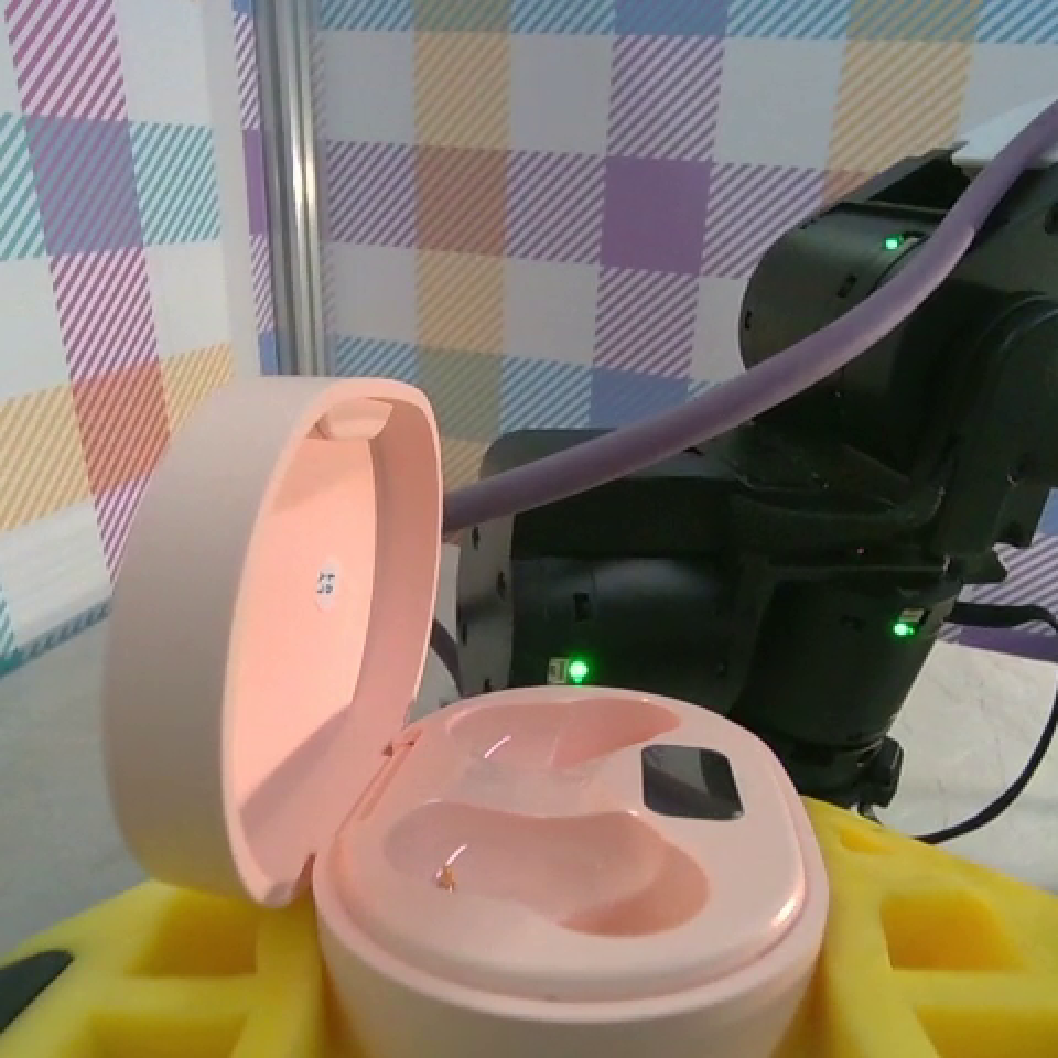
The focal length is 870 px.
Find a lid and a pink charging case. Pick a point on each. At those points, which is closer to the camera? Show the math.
Lid: pixel (281, 563), depth ≈ 8.1 cm
Pink charging case: pixel (452, 959), depth ≈ 5.5 cm
Comparison: 5.5 < 8.1
Closer: pink charging case
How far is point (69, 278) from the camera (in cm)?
60.8
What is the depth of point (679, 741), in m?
0.088
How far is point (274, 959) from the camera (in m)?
0.064
